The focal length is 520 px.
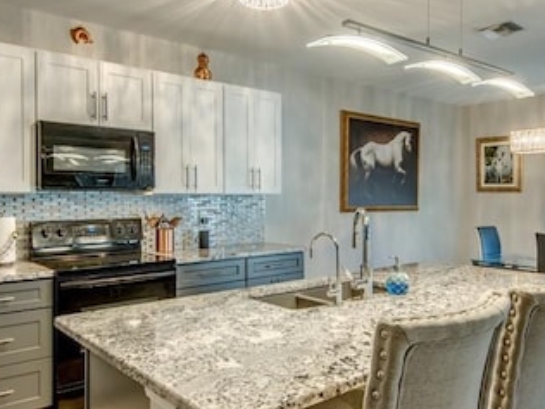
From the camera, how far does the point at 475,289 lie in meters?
2.41

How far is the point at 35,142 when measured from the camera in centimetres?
331

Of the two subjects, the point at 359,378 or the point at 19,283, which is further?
the point at 19,283

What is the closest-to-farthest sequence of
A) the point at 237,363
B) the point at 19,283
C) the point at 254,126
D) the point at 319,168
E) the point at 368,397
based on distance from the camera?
the point at 368,397, the point at 237,363, the point at 19,283, the point at 254,126, the point at 319,168

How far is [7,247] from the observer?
3336 millimetres

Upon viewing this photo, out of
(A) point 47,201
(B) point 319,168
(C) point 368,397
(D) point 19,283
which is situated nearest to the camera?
(C) point 368,397

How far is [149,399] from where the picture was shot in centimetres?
147

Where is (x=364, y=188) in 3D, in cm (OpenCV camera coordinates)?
(102, -17, 563)

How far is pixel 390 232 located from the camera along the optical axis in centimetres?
589

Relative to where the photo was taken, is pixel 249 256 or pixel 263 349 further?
pixel 249 256

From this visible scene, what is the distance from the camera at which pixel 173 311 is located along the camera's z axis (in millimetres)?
2034

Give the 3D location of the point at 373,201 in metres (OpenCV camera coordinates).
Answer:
(1.14, -0.04, 5.73)

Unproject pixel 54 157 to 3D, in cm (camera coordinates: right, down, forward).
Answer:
(-134, -29, 332)

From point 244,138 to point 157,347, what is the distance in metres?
2.85

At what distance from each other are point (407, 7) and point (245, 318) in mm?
2363

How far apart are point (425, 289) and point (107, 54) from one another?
2.80m

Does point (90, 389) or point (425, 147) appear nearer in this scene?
point (90, 389)

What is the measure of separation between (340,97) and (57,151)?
9.93 feet

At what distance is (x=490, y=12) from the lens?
10.9 feet

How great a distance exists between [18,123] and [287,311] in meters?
2.19

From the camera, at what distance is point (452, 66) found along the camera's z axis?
2426mm

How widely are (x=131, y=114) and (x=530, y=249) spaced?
4862 millimetres

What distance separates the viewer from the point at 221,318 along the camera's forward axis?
1920mm
